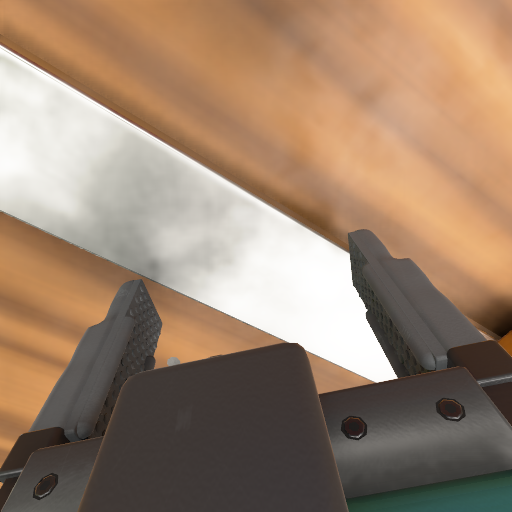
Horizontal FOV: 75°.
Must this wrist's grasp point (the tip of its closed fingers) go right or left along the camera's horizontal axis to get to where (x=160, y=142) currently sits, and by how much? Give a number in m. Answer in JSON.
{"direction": "left", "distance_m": 0.036}

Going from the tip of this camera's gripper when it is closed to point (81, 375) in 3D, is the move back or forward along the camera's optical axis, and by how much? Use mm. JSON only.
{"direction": "back", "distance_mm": 53}

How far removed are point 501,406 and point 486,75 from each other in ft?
0.461

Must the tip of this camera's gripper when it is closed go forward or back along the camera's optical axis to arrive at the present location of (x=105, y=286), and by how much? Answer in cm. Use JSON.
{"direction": "forward", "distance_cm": 2.6}

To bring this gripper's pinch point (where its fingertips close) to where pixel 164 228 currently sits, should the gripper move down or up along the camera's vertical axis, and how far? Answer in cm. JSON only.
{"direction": "up", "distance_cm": 2.4}

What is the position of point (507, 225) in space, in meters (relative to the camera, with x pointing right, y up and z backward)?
(0.135, 0.016, -0.180)

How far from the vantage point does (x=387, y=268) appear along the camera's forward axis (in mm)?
118

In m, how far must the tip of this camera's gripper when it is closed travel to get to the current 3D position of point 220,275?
0.019

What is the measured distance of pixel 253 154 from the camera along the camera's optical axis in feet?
0.507

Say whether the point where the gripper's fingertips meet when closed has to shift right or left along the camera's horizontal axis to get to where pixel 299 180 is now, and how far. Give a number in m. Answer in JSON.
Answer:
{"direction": "right", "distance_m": 0.024}

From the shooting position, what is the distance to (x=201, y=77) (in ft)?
0.454

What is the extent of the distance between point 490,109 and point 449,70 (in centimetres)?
2.8

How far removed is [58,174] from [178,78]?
0.211 feet

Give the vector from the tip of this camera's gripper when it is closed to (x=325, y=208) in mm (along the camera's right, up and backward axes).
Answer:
(38, 36, -11)

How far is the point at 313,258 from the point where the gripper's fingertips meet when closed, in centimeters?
3.5

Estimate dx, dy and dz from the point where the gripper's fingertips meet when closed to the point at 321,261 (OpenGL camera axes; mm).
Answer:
(36, 9, -11)

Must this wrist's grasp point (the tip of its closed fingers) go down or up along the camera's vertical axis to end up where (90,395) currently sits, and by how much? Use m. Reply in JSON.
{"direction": "down", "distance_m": 0.029}

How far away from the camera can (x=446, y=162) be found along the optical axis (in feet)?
0.530

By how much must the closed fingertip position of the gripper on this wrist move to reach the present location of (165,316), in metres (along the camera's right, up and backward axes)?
(-0.050, -0.024, -0.038)

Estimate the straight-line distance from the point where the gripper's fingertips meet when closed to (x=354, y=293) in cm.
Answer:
6.0
